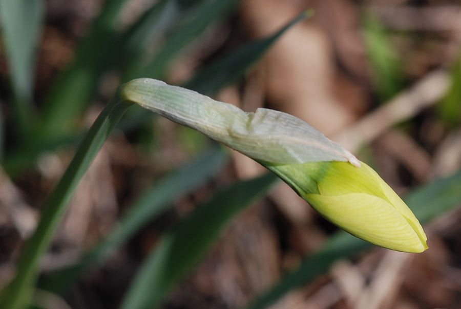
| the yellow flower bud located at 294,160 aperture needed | 0.01 m |
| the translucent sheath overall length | 0.05 m |
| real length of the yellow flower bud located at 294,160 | 0.06 m |
